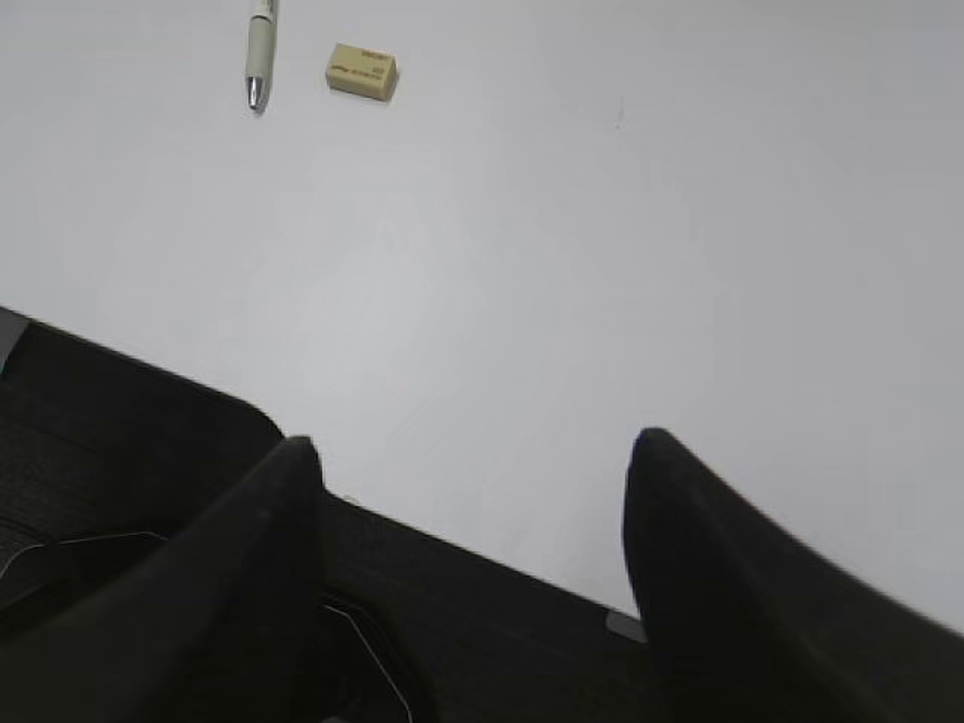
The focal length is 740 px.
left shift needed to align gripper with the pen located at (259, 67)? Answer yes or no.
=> Yes
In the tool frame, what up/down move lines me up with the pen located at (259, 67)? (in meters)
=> In the gripper's frame, the vertical correction needed to align with the pen located at (259, 67) is 0.040m up.
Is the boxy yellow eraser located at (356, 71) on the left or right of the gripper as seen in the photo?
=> Left.
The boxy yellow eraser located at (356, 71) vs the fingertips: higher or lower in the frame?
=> The boxy yellow eraser located at (356, 71) is higher in the frame.
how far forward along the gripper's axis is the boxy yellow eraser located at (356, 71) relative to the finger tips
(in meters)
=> The boxy yellow eraser located at (356, 71) is 0.306m ahead.
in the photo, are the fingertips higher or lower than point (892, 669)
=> The fingertips are higher in the photo.
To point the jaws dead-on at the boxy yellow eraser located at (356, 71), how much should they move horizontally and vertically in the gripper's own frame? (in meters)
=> The in-plane displacement from the gripper axis to the boxy yellow eraser located at (356, 71) amounts to 0.056m left and 0.038m up.
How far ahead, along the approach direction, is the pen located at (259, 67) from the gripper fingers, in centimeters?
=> 31.1cm.
